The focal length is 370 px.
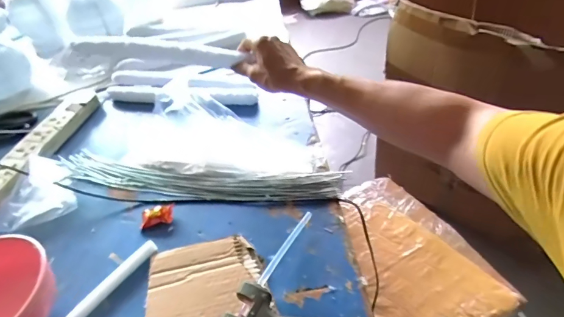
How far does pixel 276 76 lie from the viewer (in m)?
0.471

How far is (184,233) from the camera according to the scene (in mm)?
512

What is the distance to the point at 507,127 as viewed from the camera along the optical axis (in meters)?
0.303

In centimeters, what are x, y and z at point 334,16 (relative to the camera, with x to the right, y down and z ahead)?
(36.1, -97.1, 254.1)

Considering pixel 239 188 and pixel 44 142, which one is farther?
pixel 44 142

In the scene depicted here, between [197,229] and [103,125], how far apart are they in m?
0.390

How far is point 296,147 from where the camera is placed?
1.901 ft

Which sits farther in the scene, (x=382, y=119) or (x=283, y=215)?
(x=283, y=215)

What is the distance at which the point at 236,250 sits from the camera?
0.471 meters

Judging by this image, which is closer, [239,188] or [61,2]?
[239,188]

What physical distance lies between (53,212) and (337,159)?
1.127 m

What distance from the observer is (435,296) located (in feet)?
2.004

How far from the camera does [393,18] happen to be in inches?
38.07

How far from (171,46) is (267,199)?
270 millimetres

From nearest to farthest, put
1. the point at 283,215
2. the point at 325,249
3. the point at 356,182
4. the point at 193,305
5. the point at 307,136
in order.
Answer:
1. the point at 193,305
2. the point at 325,249
3. the point at 283,215
4. the point at 307,136
5. the point at 356,182

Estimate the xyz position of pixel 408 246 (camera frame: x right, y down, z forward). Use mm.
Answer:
(233, 162, 680)

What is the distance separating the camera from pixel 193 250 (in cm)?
47.9

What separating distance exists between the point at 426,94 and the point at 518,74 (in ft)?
1.796

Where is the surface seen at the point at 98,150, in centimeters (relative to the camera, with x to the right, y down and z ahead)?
(-35.3, -1.5, 71.4)

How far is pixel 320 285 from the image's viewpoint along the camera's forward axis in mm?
431

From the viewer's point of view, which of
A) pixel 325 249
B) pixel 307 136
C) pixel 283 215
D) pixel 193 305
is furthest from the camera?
pixel 307 136

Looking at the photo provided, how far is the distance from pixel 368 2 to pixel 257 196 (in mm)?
2197

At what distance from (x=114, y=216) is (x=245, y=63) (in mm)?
294
